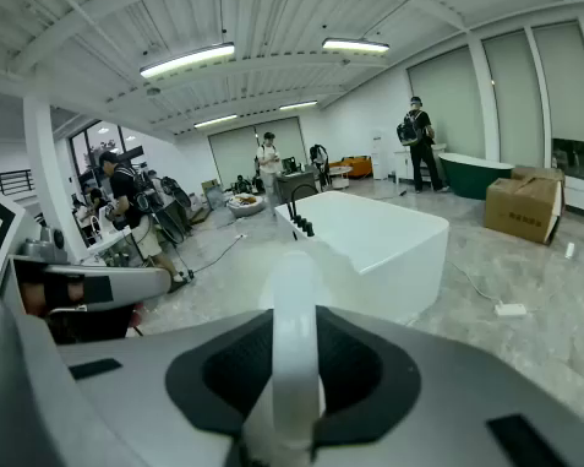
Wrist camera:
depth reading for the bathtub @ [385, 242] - 1.4 m
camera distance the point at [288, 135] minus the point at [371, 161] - 1.3 m
